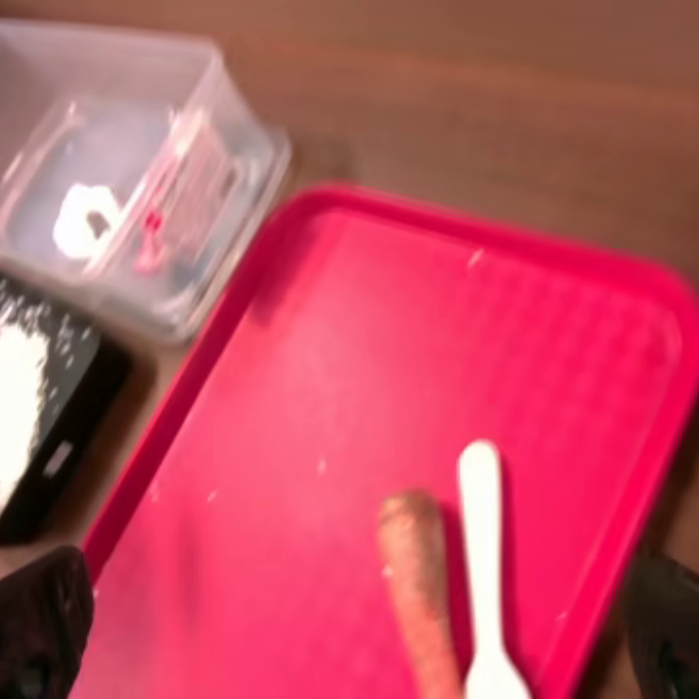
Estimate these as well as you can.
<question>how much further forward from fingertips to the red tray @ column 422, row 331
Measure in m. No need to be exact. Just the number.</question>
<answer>0.29</answer>
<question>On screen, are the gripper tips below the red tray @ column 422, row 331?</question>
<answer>yes</answer>
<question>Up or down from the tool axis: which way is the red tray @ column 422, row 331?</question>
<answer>down</answer>
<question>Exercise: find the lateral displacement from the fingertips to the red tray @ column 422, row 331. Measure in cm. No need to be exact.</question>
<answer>4 right</answer>
